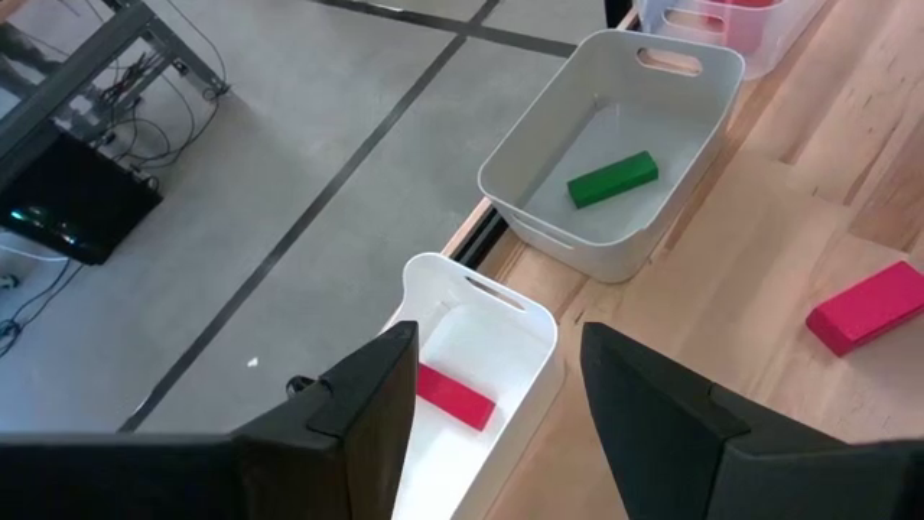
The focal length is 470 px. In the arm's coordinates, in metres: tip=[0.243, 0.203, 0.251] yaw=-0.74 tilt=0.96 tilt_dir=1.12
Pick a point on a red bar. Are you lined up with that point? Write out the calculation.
Red bar: pixel (451, 396)
Where the gripper would land if it went straight down: (624, 479)
Gap right in the image ≈ -0.124 m
Gap up in the image ≈ 0.067 m
Image right, in the arm's axes = (cos(yaw), sin(yaw)) = (cos(-0.74), sin(-0.74)) = (0.738, -0.674)
Image up, in the arm's axes = (-sin(yaw), cos(yaw)) = (0.674, 0.738)
Move = gap right × image right + gap up × image up = -0.124 × (0.738, -0.674) + 0.067 × (0.674, 0.738) = (-0.046, 0.133) m
Goal = tip + move = (0.243, 0.203) + (-0.046, 0.133) = (0.197, 0.336) m
Length of the move = √((-0.046)² + 0.133²) = 0.141 m
Lined up (within 0.02 m)? 0.141 ≥ 0.02, so no
